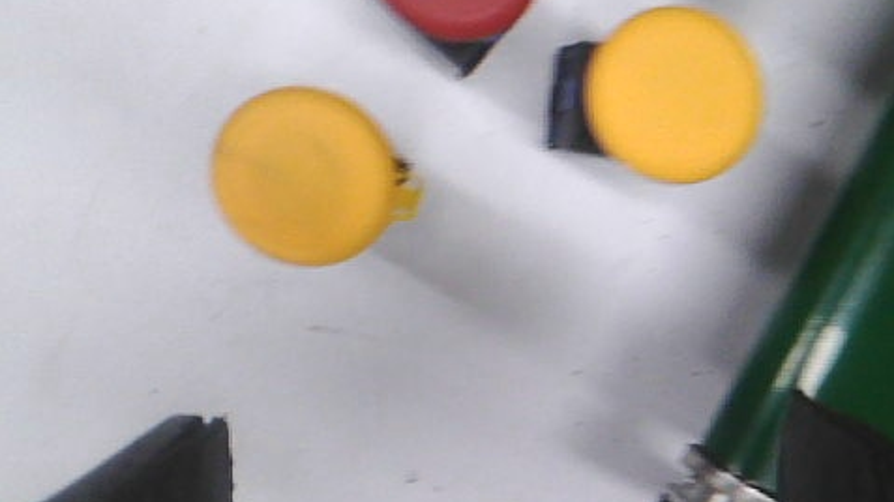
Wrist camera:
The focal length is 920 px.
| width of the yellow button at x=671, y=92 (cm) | 4 |
